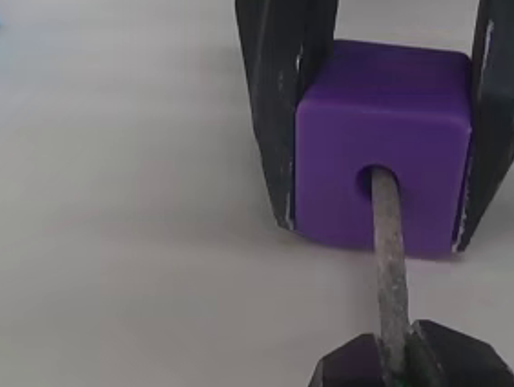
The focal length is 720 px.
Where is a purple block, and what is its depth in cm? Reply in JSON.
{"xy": [389, 106], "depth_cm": 11.8}
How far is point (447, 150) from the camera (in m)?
0.12
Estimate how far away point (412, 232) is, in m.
0.13
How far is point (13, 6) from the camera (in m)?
0.21
